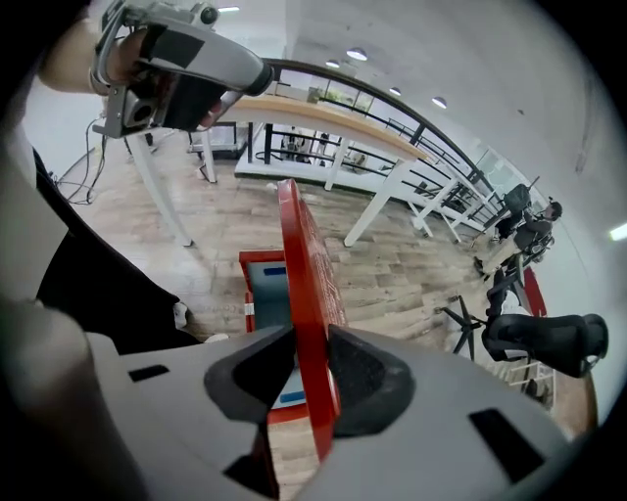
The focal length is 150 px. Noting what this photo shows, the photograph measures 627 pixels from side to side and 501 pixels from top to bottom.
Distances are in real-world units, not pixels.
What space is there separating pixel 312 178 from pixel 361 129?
1.029 m

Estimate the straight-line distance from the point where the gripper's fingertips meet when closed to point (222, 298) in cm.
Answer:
77.0

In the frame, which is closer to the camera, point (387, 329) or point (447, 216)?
point (387, 329)

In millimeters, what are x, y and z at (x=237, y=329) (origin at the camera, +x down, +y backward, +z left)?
(373, -639, 370)

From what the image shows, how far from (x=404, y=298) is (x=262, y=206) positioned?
1.295 m

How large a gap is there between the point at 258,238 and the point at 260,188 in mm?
561

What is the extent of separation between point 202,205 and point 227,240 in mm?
427

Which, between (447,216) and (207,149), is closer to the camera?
(207,149)

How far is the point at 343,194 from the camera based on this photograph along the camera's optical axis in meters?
1.475

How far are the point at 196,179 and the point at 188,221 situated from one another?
1.869 feet

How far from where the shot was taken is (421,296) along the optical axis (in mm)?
1032

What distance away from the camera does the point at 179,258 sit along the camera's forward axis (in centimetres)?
72.1

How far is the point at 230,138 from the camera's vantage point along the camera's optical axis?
1.215 meters

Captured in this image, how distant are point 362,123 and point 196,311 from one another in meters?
1.086

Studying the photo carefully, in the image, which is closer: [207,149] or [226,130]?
[207,149]

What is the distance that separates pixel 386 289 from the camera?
0.987m

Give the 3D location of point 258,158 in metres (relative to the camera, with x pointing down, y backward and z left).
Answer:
(-0.991, -1.321, 0.562)

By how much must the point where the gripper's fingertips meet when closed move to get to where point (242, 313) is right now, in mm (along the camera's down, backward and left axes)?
(253, -578, 351)

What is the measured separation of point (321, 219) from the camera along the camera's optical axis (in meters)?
1.185

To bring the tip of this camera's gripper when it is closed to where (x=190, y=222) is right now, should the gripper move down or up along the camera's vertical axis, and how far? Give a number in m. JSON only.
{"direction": "up", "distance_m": 0.275}

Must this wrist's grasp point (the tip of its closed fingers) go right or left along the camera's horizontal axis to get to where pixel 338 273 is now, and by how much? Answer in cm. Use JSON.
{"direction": "right", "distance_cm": 17.6}

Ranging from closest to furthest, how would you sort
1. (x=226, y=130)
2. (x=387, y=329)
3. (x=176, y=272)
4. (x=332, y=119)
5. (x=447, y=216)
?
(x=332, y=119), (x=176, y=272), (x=387, y=329), (x=226, y=130), (x=447, y=216)

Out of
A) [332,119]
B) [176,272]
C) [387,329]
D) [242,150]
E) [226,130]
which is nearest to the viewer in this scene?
[332,119]

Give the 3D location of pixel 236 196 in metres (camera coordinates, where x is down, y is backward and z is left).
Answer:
(-0.474, -1.091, 0.623)

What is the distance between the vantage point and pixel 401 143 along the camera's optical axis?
44.4 centimetres

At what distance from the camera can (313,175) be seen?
1.370 metres

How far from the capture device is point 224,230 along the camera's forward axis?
90.2 centimetres
